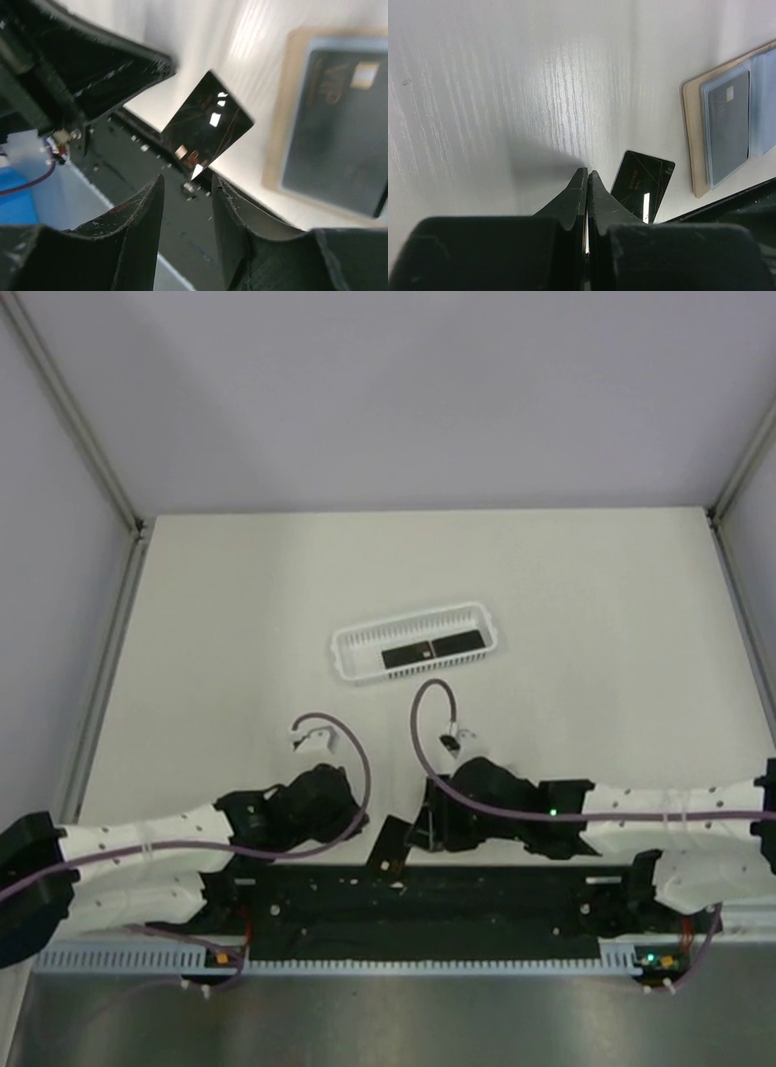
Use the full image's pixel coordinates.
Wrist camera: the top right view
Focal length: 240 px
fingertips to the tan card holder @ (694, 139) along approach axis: 4.2 centimeters
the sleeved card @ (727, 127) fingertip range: 13.0 centimeters
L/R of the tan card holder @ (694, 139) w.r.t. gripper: Right
